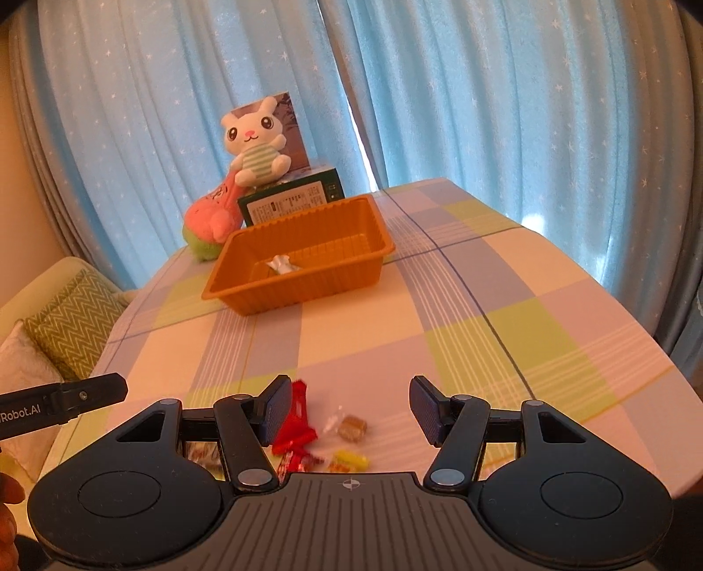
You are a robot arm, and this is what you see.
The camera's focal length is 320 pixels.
Of the point at (356, 360) and the point at (169, 183), the one farther from the camera is the point at (169, 183).
For the point at (324, 210) versus the point at (396, 347), closer to the camera is the point at (396, 347).
Relative to the camera, the point at (268, 160) sits at a depth of 59.6 centimetres.
Measured from the camera, the point at (190, 374) is 39.9 centimetres away.
